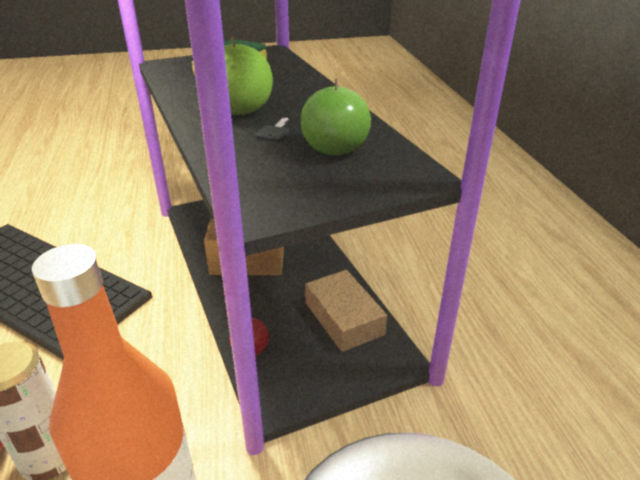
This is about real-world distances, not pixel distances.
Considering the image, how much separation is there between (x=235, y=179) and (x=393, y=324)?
35.6 cm

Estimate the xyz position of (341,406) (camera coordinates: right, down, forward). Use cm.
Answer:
(2.2, 16.9, 55.2)

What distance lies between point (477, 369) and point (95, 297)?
1.482ft

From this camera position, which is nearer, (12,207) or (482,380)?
(482,380)

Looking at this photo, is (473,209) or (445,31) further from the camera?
(445,31)

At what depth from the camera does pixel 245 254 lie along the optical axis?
1.303 feet

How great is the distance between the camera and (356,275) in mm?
722

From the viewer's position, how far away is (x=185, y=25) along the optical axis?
5.138 feet

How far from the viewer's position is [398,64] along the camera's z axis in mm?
1478

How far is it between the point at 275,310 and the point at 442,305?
0.736 feet

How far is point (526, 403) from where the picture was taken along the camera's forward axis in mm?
570

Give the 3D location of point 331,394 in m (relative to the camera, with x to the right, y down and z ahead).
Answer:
(0.012, 0.160, 0.564)

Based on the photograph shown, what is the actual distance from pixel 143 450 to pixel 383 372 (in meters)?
0.317

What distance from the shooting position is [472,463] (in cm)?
49.4

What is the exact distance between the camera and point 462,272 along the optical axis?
0.497 metres

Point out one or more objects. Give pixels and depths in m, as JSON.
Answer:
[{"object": "bottle", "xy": [106, 383], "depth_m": 0.305}, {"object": "box", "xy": [345, 310], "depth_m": 0.619}]

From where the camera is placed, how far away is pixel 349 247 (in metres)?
0.794

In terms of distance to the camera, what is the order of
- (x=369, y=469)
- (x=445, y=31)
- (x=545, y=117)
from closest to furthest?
(x=369, y=469) → (x=545, y=117) → (x=445, y=31)
